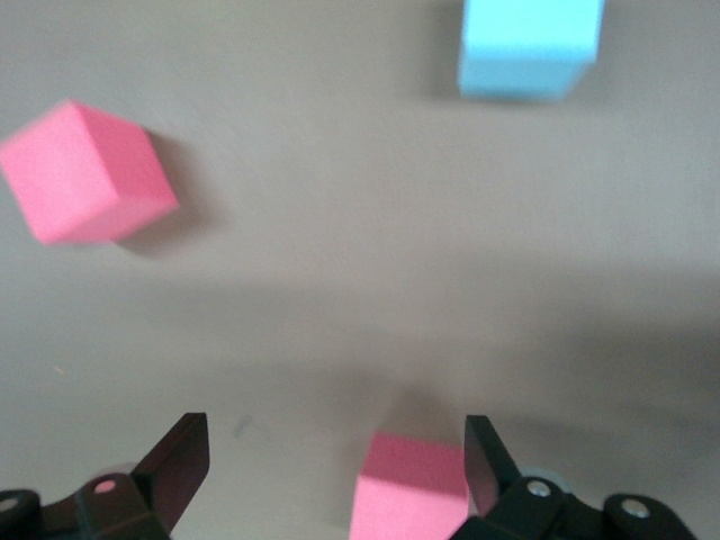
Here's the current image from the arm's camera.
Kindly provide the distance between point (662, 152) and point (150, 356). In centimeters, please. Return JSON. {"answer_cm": 35.5}
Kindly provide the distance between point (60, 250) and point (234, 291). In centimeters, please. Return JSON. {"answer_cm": 14.1}
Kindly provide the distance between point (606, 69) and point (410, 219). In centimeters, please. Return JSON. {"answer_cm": 14.0}
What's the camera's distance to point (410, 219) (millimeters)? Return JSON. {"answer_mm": 273}
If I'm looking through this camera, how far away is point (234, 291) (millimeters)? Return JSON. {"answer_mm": 297}
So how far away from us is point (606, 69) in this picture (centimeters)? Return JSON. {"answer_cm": 24.7}
